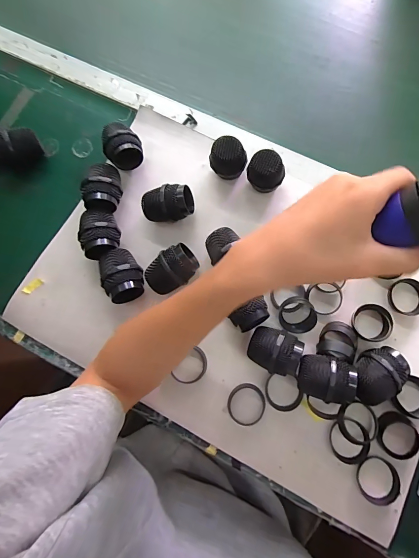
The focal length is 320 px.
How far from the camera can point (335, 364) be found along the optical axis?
1.134 feet

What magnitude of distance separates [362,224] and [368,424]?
284mm

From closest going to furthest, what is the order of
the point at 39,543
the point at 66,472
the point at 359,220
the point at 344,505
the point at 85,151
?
1. the point at 359,220
2. the point at 39,543
3. the point at 66,472
4. the point at 344,505
5. the point at 85,151

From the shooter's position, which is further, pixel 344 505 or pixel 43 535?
pixel 344 505

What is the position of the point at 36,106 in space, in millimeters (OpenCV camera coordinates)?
(-254, -258, 471)

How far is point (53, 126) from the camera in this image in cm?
46.3

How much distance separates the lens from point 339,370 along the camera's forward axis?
34.2 cm

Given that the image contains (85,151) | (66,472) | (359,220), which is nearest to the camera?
(359,220)

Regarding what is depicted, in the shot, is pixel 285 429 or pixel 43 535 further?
pixel 285 429

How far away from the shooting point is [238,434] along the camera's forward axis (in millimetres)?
393

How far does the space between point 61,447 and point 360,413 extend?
307 mm

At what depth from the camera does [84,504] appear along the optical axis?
0.277 m

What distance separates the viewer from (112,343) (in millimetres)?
339

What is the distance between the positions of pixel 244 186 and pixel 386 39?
1.199 ft

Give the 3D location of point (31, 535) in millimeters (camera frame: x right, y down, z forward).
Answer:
(-112, 161, 242)

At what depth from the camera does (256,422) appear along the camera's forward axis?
392 mm

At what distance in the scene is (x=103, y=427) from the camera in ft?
0.997

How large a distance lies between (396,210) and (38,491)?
30.6 centimetres

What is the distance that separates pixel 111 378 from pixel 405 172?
0.302 meters

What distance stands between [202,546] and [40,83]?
65.6cm

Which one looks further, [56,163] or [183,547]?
[56,163]

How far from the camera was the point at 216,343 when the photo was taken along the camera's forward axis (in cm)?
40.2

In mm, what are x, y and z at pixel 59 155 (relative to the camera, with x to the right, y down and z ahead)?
(-214, -183, 466)
